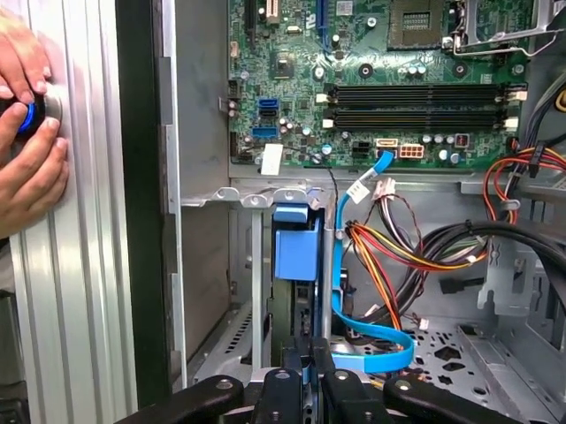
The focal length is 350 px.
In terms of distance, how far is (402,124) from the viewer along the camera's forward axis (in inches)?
11.41

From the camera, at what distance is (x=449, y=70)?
28.4cm

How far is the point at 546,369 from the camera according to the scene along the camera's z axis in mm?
237

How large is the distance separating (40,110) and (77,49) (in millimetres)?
73

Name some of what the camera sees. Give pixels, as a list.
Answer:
- blue cable [391,361]

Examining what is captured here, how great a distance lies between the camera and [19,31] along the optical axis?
329 millimetres

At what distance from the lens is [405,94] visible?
286 mm

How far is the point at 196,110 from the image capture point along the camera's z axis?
0.852 ft

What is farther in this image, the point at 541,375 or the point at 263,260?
the point at 541,375

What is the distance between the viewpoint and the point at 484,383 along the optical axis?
246mm

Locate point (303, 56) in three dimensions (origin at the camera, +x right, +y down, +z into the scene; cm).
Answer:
(1.8, -13.8, 30.0)

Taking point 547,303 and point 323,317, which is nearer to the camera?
point 323,317

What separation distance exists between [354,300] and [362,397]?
24.7cm

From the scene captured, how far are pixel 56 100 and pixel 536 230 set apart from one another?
445 millimetres

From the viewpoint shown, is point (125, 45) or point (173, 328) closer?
point (125, 45)

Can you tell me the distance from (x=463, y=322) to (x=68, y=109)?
451mm

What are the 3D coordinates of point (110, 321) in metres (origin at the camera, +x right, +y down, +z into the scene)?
(-0.195, 0.120, 0.394)

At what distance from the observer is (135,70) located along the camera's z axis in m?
0.165
